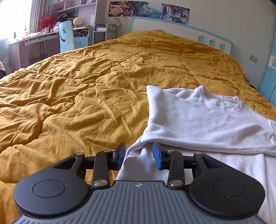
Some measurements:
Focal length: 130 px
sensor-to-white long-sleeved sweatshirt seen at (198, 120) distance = 26.5 centimeters
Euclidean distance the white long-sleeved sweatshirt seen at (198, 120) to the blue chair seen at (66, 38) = 126.9 centimeters
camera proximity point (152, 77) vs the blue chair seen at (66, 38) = point (152, 77)
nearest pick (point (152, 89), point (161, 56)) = point (152, 89)
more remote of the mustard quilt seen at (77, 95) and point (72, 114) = the mustard quilt seen at (77, 95)
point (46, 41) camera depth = 170.2 centimeters
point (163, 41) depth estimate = 126.5 centimeters
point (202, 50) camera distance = 128.8 centimeters
